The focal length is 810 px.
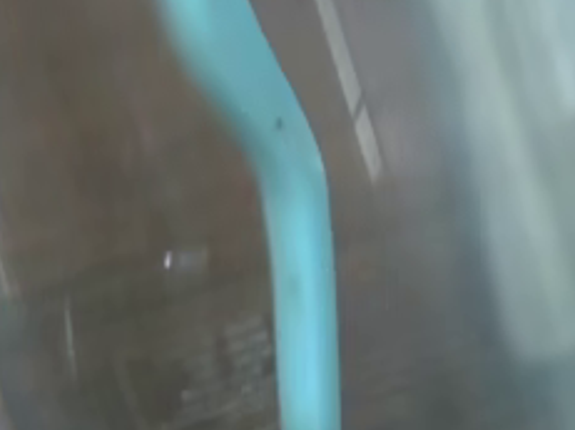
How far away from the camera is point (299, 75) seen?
9.17 inches

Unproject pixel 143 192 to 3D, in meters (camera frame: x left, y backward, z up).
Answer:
(0.040, -0.226, 0.006)

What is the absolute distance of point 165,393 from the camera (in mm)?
226

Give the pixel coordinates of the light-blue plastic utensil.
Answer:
(275, 155)

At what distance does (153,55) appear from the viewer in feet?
0.748

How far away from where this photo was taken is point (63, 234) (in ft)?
0.732

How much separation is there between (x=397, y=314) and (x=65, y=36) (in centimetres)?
12.2

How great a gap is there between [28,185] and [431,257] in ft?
0.378

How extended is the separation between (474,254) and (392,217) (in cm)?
2.7

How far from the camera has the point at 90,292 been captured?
0.735 ft

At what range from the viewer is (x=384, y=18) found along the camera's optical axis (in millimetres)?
236

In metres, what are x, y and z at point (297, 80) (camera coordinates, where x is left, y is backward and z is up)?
(-0.003, -0.233, 0.039)

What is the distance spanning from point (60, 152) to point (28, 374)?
0.060 metres

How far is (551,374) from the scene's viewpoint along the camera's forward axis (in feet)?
0.789

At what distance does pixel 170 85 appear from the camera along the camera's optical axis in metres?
0.229
